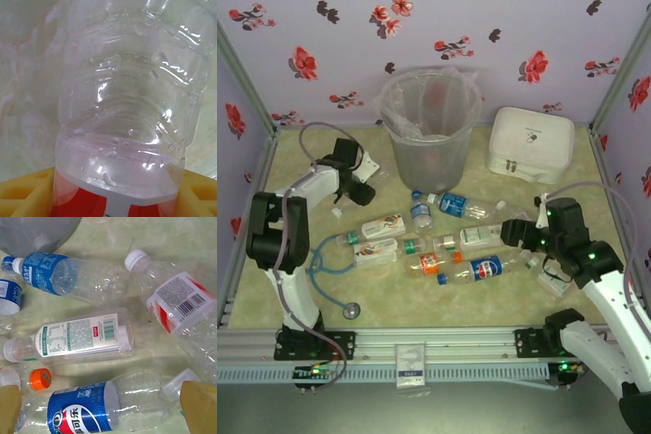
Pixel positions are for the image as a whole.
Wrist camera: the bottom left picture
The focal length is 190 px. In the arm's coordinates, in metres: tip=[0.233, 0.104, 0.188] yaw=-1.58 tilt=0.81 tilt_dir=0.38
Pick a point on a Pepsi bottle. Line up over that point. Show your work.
Pepsi bottle: at (86, 409)
Spot straight below the gripper: (144, 383)
Gap right in the picture ≈ -0.064 m
Gap up in the picture ≈ -0.028 m
Picture right, in the arm's axes = (cos(yaw), sin(yaw)) = (cos(-1.58), sin(-1.58)) = (-0.009, -1.000)
Picture up, in the arm's axes = (-sin(yaw), cos(yaw)) = (1.000, -0.009)
Move = gap right × picture right + gap up × picture up = -0.064 × (-0.009, -1.000) + (-0.028) × (1.000, -0.009) = (-0.027, 0.064) m
Target = tip + move = (0.233, 0.104) + (-0.027, 0.064) = (0.206, 0.168) m
Distance to move = √((-0.027)² + 0.064²) = 0.069 m
Lined up to begin with (within 0.02 m)? 0.069 ≥ 0.02, so no
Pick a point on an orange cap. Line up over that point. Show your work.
Orange cap: at (40, 379)
Spot straight below the gripper: (144, 383)
Gap right in the picture ≈ -0.141 m
Gap up in the picture ≈ 0.007 m
Picture right, in the arm's axes = (cos(yaw), sin(yaw)) = (cos(-1.58), sin(-1.58)) = (-0.009, -1.000)
Picture up, in the arm's axes = (-sin(yaw), cos(yaw)) = (1.000, -0.009)
Move = gap right × picture right + gap up × picture up = -0.141 × (-0.009, -1.000) + 0.007 × (1.000, -0.009) = (0.008, 0.141) m
Target = tip + move = (0.233, 0.104) + (0.008, 0.141) = (0.241, 0.245) m
Distance to move = √(0.008² + 0.141²) = 0.141 m
Lined up to begin with (within 0.02 m)? 0.141 ≥ 0.02, so no
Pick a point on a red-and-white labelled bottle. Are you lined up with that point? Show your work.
Red-and-white labelled bottle: at (181, 304)
Spot straight below the gripper: (144, 383)
Gap right in the picture ≈ 0.051 m
Gap up in the picture ≈ 0.079 m
Picture right, in the arm's axes = (cos(yaw), sin(yaw)) = (cos(-1.58), sin(-1.58)) = (-0.009, -1.000)
Picture up, in the arm's axes = (-sin(yaw), cos(yaw)) = (1.000, -0.009)
Move = gap right × picture right + gap up × picture up = 0.051 × (-0.009, -1.000) + 0.079 × (1.000, -0.009) = (0.079, -0.052) m
Target = tip + move = (0.233, 0.104) + (0.079, -0.052) = (0.312, 0.052) m
Distance to move = √(0.079² + (-0.052)²) = 0.095 m
Lined up (within 0.02 m)? 0.095 ≥ 0.02, so no
